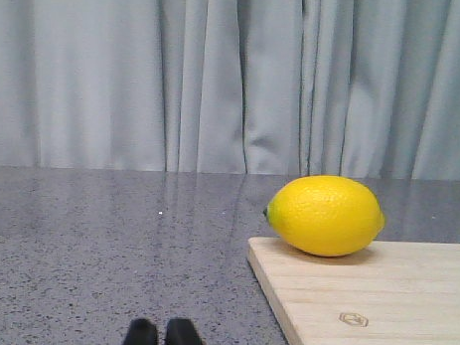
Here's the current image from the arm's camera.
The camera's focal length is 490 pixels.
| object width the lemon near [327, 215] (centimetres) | 8.9 |
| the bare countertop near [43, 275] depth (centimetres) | 38.6 |
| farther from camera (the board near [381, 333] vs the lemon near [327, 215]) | lemon |
